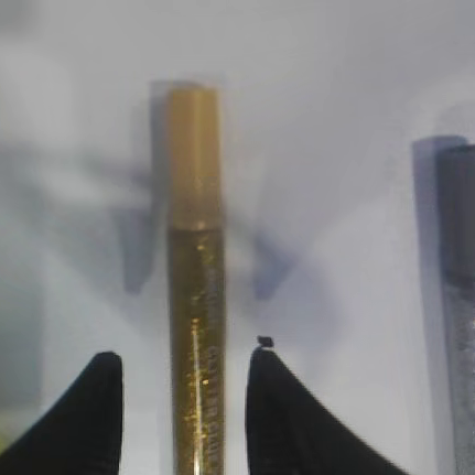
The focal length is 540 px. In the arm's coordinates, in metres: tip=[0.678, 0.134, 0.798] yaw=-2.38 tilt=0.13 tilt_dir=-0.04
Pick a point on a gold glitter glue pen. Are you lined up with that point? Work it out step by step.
Gold glitter glue pen: pixel (196, 241)
Going straight down, the gripper lands at: (188, 358)
Offset right in the picture ≈ 0.001 m
Offset up in the picture ≈ 0.029 m
Picture right, in the arm's axes = (cos(yaw), sin(yaw)) = (cos(-2.38), sin(-2.38)) = (-0.724, -0.690)
Picture up, in the arm's axes = (-sin(yaw), cos(yaw)) = (0.690, -0.724)
Move = offset right * picture right + offset up * picture up = 0.001 * (-0.724, -0.690) + 0.029 * (0.690, -0.724) = (0.019, -0.022) m
New position = tip + move = (0.678, 0.134) + (0.019, -0.022) = (0.697, 0.112) m
Distance to move = sqrt(0.019^2 + (-0.022)^2) = 0.029 m
Lined up (within 0.02 m)? 0.029 >= 0.02, so no
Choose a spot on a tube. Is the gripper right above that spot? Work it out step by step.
Tube: pixel (473, 237)
Going straight down, the gripper lands at: (188, 358)
Offset right in the picture ≈ 0.065 m
Offset up in the picture ≈ 0.032 m
Picture right, in the arm's axes = (cos(yaw), sin(yaw)) = (cos(-2.38), sin(-2.38)) = (-0.724, -0.690)
Picture up, in the arm's axes = (-sin(yaw), cos(yaw)) = (0.690, -0.724)
Move = offset right * picture right + offset up * picture up = 0.065 * (-0.724, -0.690) + 0.032 * (0.690, -0.724) = (-0.025, -0.068) m
New position = tip + move = (0.678, 0.134) + (-0.025, -0.068) = (0.653, 0.066) m
Distance to move = sqrt((-0.025)^2 + (-0.068)^2) = 0.072 m
Lined up (within 0.02 m)? 0.072 >= 0.02, so no
